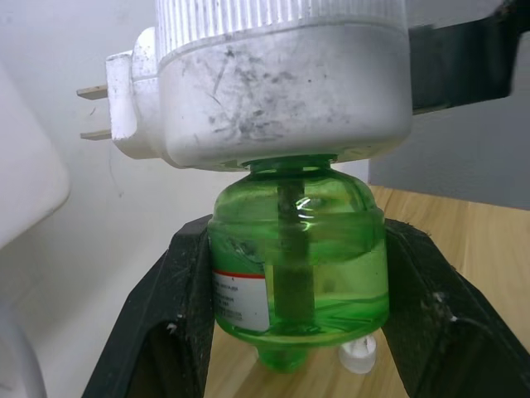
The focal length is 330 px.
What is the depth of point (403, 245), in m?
0.074
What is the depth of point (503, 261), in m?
0.334
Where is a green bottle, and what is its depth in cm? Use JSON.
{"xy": [296, 230], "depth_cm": 6.5}
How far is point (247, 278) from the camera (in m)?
0.069
